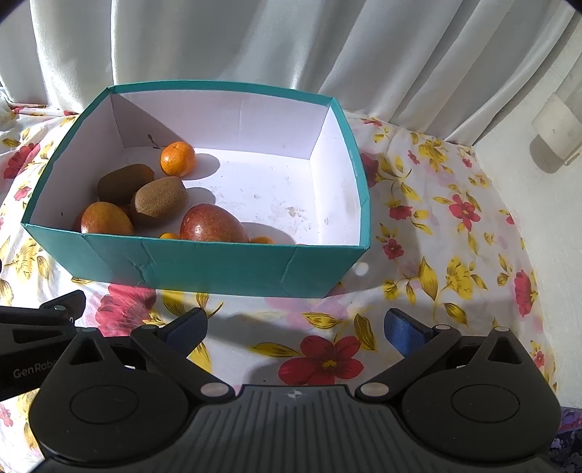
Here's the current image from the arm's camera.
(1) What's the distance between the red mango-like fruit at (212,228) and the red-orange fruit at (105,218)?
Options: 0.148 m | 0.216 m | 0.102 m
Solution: 0.102 m
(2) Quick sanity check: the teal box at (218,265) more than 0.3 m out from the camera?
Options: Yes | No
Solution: No
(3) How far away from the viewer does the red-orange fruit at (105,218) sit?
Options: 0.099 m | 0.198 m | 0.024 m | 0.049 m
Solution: 0.198 m
